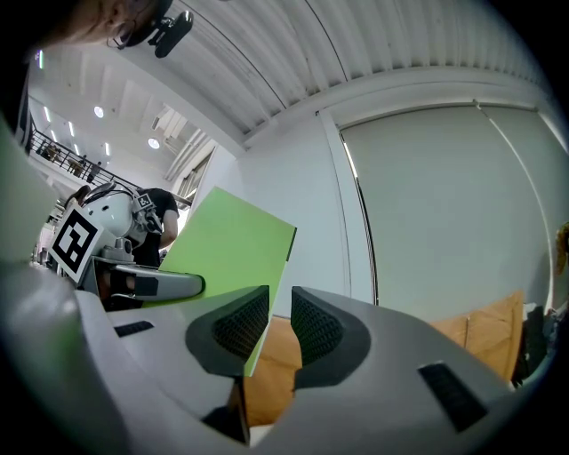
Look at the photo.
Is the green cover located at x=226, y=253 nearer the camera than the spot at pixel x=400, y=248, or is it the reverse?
That would be the green cover located at x=226, y=253.
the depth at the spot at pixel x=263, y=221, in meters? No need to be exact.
That's 0.22 meters.
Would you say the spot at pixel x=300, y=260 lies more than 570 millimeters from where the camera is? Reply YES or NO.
YES
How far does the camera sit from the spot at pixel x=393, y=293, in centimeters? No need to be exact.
53 centimeters.
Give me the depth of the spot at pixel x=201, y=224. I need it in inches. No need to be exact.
7 inches from the camera.
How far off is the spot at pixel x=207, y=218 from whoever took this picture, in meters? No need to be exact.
Roughly 0.18 meters.
